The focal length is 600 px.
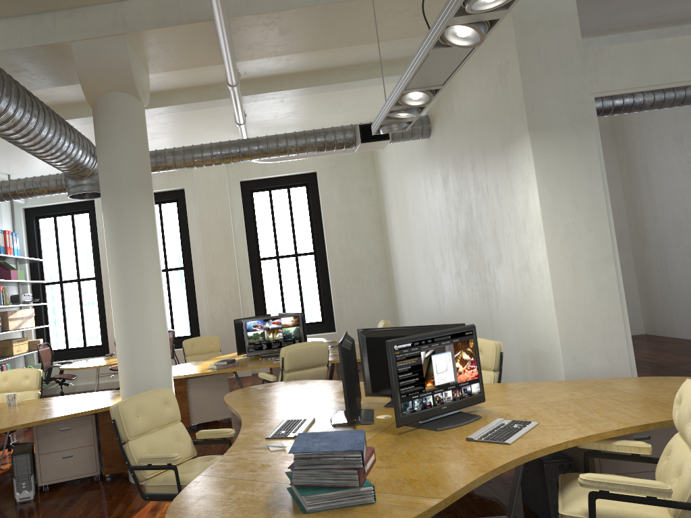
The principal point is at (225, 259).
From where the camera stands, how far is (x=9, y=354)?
10.7 metres

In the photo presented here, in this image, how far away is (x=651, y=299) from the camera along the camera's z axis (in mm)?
11220

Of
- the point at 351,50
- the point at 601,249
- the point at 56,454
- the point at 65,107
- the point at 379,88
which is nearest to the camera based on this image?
the point at 601,249

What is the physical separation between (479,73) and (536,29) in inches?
36.5

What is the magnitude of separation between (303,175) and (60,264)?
550 centimetres

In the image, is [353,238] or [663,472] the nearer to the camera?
[663,472]

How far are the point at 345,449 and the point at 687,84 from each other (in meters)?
4.85

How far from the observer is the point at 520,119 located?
17.3 ft

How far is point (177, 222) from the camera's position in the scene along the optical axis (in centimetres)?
1921

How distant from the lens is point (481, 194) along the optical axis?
643 centimetres

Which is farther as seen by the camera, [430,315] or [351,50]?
[430,315]

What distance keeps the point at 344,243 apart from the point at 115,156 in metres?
7.27

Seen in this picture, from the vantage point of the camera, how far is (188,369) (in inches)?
309

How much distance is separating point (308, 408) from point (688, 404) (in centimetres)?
239

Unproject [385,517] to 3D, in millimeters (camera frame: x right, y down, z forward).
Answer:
(619, 1002, 2318)

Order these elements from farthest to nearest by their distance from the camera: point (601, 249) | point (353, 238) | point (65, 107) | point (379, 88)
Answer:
point (353, 238) > point (379, 88) > point (65, 107) > point (601, 249)

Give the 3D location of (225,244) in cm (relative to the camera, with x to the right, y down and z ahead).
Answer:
(-2, -29, 1202)

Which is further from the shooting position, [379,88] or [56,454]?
[379,88]

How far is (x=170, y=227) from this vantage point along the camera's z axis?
62.9ft

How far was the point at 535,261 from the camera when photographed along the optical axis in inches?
209

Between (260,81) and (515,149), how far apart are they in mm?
3628

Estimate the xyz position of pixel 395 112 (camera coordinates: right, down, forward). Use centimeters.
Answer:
(128, -110, 452)

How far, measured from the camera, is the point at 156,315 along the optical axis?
224 inches
